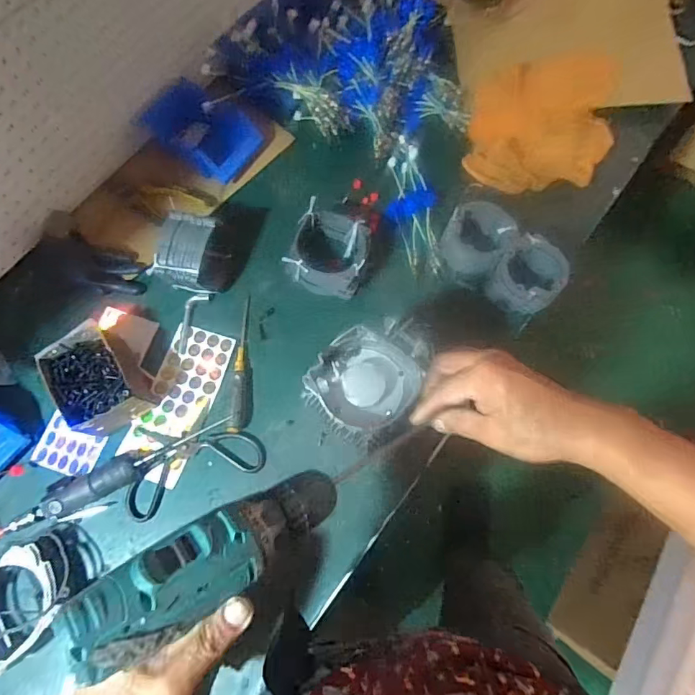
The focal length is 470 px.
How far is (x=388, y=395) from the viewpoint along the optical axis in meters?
0.578

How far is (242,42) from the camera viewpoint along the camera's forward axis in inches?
31.89

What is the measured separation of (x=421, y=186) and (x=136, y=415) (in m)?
0.615

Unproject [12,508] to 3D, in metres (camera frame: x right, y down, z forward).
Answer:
(-0.497, 0.237, 0.701)

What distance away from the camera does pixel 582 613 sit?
1.275 metres

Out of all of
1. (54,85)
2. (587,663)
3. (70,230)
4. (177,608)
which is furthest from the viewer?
(587,663)

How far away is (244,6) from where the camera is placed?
82.0 cm

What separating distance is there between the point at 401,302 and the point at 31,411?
618mm

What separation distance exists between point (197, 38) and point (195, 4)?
0.164 feet

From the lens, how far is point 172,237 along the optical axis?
714mm

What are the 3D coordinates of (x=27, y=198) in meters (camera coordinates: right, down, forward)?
(-0.530, -0.247, 0.758)

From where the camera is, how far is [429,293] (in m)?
0.799

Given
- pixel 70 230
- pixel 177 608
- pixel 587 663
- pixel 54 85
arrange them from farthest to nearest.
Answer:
pixel 587 663 → pixel 70 230 → pixel 54 85 → pixel 177 608

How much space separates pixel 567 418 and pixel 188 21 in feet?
2.763

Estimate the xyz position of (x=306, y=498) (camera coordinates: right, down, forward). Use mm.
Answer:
(-29, 107, 342)

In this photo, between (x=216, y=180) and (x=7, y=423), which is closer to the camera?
(x=7, y=423)

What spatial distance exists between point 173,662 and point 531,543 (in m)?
1.302

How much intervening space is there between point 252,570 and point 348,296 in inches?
20.98

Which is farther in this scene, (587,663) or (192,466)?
(587,663)

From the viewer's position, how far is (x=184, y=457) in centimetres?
73.2

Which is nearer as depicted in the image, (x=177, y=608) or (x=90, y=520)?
(x=177, y=608)

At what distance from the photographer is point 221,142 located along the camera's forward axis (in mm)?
841

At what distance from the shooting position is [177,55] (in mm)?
790
